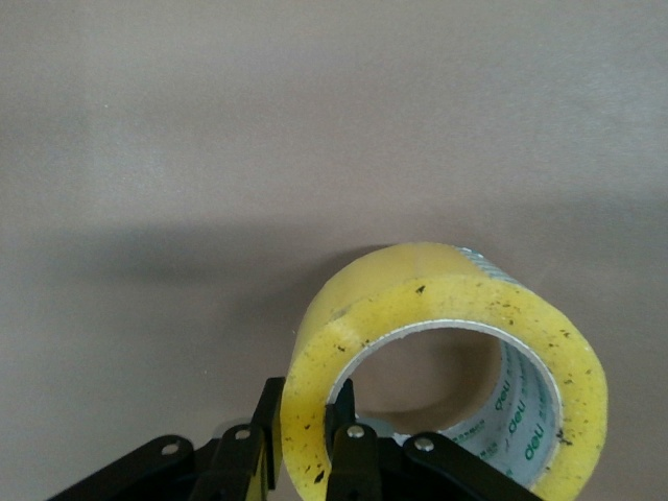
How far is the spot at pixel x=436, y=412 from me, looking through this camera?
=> Approx. 0.208 m
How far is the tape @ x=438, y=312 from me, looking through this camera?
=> Approx. 0.129 m
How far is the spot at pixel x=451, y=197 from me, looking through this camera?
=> Approx. 0.197 m
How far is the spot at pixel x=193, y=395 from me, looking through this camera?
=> Approx. 0.234 m
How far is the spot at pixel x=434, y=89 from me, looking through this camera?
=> Approx. 0.191 m
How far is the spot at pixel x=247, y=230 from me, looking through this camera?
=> Approx. 0.214 m
